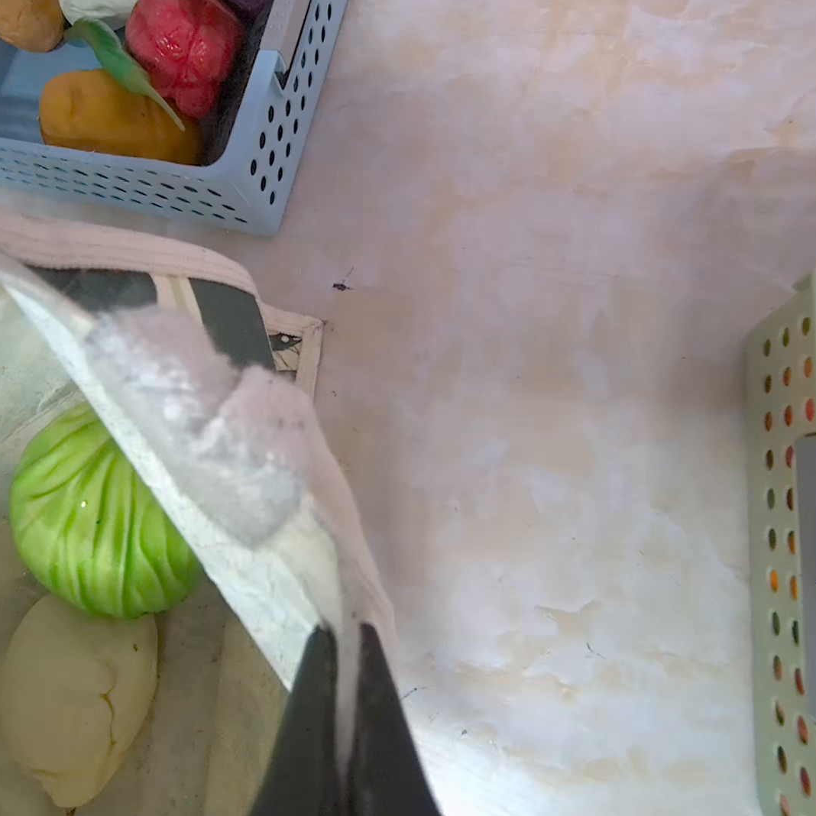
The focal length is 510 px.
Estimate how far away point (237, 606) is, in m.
0.096
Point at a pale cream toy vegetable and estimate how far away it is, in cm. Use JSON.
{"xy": [80, 668], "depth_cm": 20.9}
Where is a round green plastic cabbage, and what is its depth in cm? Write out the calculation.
Location: (100, 545)
Edge pixels: (29, 444), (148, 613)
Apparent size = sqrt((148 - 29)**2 + (613 - 444)**2) = 207 px
Real size ~ 8.3 cm
Depth = focal length * real size / apparent size = 510 * 8.3 / 207 = 20.4 cm
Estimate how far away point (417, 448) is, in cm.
26.9
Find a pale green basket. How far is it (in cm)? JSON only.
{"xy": [814, 621], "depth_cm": 15.5}
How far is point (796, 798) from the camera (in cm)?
17.7
